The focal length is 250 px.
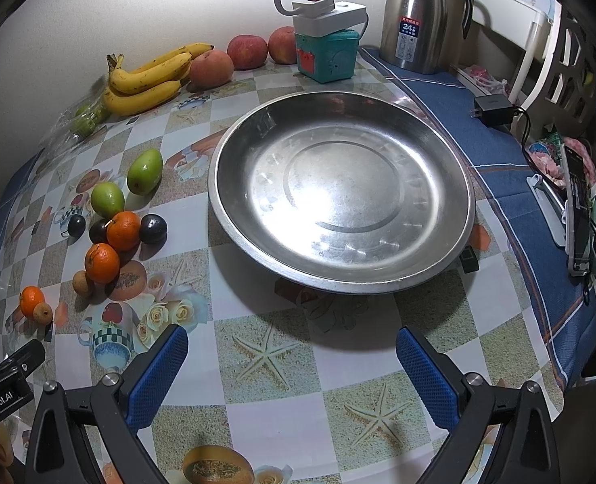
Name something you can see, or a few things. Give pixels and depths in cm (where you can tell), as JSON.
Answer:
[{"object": "steel thermos", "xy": [423, 23]}, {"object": "large empty steel dish", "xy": [342, 188], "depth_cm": 21.8}, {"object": "charger", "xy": [493, 110]}, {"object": "white power strip", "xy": [329, 21]}]

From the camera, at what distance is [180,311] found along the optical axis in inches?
6.60

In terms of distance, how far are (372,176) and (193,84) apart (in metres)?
0.326

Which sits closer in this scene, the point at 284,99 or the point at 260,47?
the point at 284,99

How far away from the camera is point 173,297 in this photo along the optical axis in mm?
174

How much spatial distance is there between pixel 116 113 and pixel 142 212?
0.274m

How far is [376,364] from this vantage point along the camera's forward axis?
14.7cm

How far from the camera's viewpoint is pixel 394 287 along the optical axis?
140 mm

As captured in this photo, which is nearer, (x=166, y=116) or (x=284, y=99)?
(x=284, y=99)

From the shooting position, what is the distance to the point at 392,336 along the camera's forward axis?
15.5 centimetres

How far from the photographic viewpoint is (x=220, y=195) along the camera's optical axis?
0.179 meters

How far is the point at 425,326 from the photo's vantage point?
15.7 centimetres

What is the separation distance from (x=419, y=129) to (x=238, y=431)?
0.316m

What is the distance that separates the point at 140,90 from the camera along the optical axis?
293 millimetres

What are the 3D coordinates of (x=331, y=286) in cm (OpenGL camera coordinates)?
(1.9, -2.6, -14.3)

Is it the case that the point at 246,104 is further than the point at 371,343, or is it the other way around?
the point at 246,104

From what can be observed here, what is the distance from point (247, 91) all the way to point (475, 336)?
1.307ft

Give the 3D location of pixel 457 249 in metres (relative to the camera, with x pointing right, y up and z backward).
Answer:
(0.113, -0.004, -0.150)
